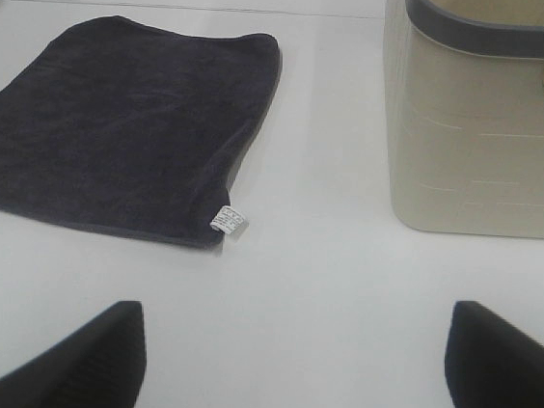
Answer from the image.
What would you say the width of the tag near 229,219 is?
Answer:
About 23mm across.
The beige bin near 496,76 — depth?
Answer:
I'd say 291mm.
